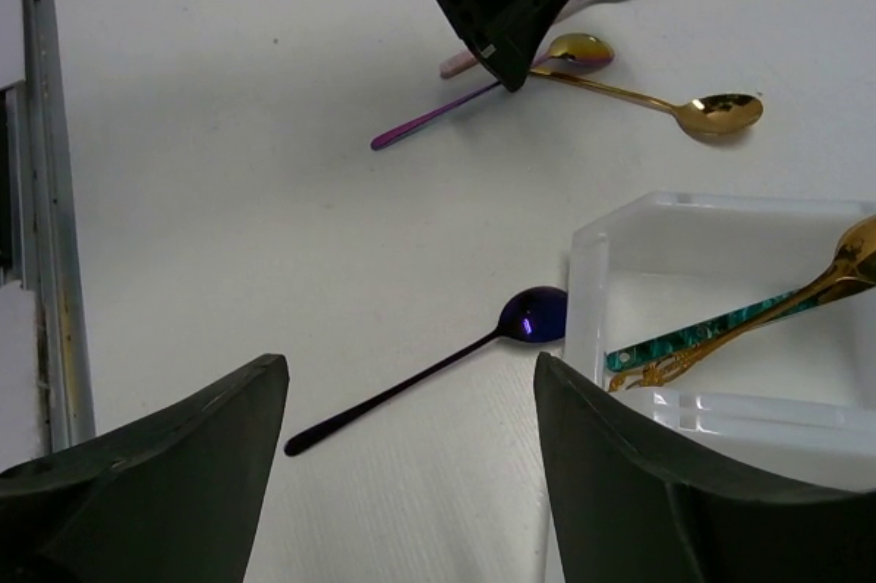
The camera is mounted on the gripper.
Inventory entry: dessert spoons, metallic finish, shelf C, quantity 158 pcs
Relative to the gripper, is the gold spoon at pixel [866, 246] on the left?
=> No
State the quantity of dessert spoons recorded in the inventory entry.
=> 158 pcs
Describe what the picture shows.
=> Black gripper fingers reach over a white table with several colorful metallic spoons, beside a white bin holding more utensils.
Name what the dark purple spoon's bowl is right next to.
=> the white plastic bin
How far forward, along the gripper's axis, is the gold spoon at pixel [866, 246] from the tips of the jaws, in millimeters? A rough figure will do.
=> Approximately 122 mm
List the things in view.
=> spoons, a white bin, black gripper fingers, a white table
